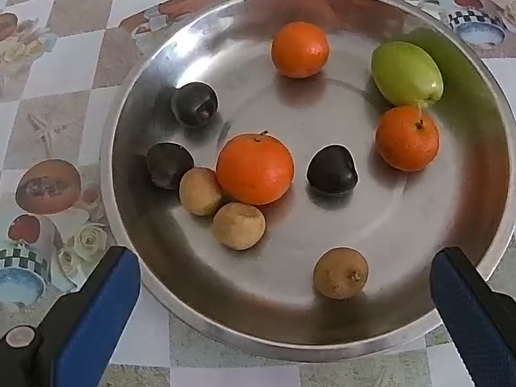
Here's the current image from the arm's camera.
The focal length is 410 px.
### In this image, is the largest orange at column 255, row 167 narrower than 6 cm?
Yep

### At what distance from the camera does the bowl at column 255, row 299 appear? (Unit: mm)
Close to 201 mm.

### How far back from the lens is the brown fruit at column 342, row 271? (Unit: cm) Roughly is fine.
It's roughly 19 cm from the lens.

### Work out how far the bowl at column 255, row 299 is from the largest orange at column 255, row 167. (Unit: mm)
My estimate is 68 mm.

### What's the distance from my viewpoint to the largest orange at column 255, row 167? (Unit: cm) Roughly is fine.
It's roughly 21 cm from the lens.

